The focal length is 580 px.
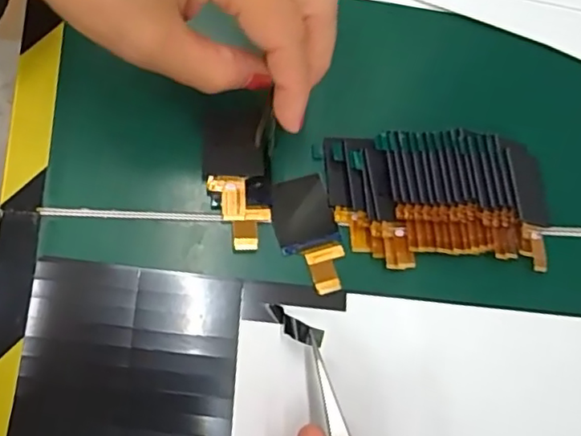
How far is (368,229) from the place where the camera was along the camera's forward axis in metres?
0.266

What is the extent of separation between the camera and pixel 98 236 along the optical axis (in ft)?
0.819

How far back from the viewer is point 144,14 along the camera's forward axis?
0.188 meters

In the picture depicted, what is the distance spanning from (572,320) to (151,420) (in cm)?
18.4

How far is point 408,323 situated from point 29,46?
216mm

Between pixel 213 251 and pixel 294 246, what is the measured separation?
3.6cm

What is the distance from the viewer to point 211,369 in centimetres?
24.8

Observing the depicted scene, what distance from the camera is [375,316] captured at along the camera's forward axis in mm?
264

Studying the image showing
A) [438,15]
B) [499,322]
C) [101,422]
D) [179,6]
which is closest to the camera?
[179,6]

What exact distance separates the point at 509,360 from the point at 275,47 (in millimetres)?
167

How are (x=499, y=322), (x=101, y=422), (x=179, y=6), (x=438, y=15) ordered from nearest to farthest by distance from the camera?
(x=179, y=6)
(x=101, y=422)
(x=499, y=322)
(x=438, y=15)

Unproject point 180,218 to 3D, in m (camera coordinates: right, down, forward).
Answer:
(-0.051, 0.000, 0.260)

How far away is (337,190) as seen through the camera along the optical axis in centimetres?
27.2

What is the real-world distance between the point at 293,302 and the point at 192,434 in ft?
0.226

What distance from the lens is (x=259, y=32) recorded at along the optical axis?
0.197 meters

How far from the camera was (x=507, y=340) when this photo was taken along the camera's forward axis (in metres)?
0.274

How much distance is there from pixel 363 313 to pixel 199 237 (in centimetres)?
7.8

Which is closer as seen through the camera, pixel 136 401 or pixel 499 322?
pixel 136 401

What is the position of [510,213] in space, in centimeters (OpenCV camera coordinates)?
(9.1, -0.3, 27.2)

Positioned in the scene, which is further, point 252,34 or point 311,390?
point 311,390

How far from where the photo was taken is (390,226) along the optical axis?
0.267 meters

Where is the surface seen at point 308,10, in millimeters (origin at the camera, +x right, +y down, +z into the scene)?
(5, -74, 209)

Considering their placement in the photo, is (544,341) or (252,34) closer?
(252,34)
